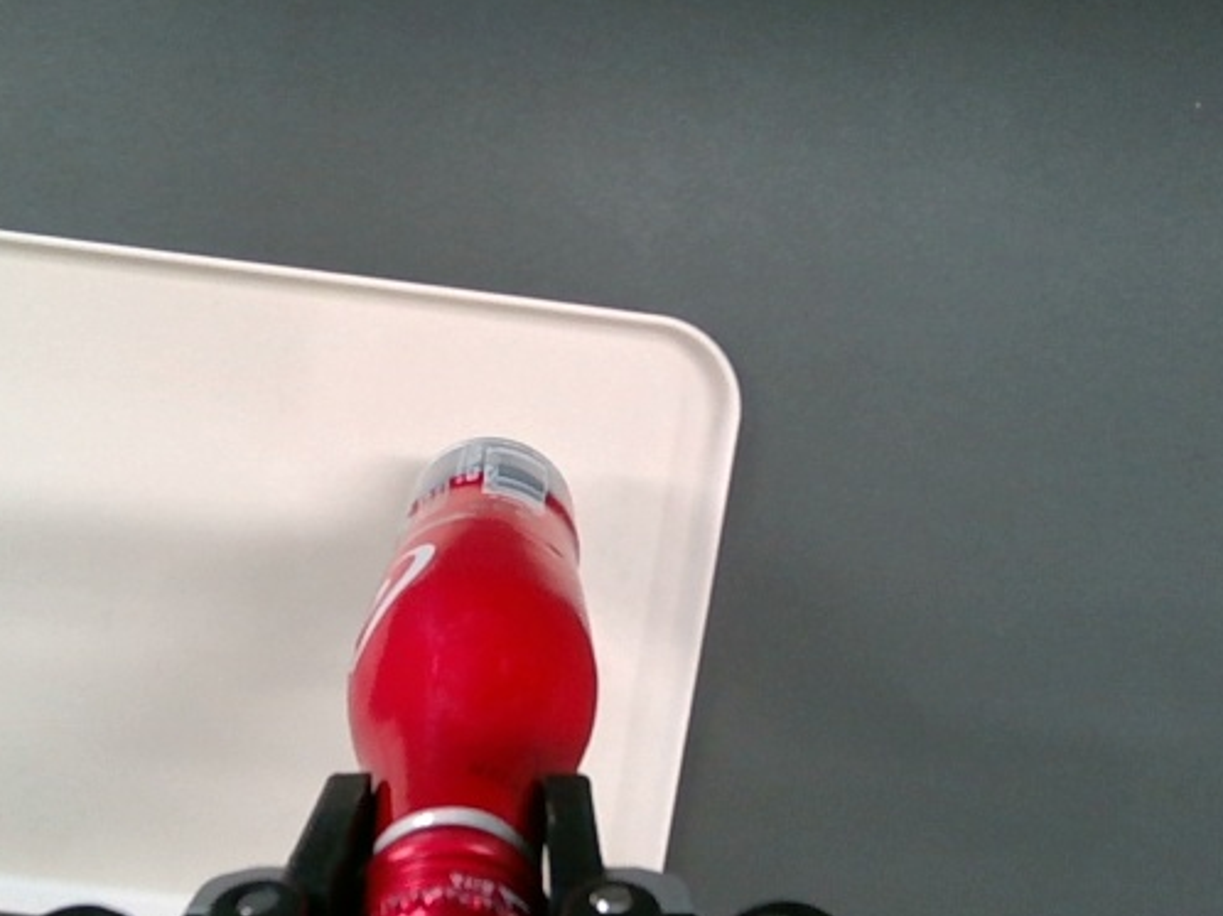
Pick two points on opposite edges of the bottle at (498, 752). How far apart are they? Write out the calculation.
True span ≈ 3.9 cm
Edges: (357, 752), (583, 752)
Span in the image = 583 − 357 = 226 px
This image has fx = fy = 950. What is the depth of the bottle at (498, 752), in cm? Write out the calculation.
Depth = focal length × true span / span in the image = 950 × 3.9 / 226 = 16.4 cm
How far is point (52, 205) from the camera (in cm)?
34.2
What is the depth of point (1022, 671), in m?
0.384
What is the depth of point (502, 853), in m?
0.128
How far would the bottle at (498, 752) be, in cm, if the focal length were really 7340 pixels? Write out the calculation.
Depth = focal length × true span / span in the image = 7340 × 3.9 / 226 = 126.7 cm
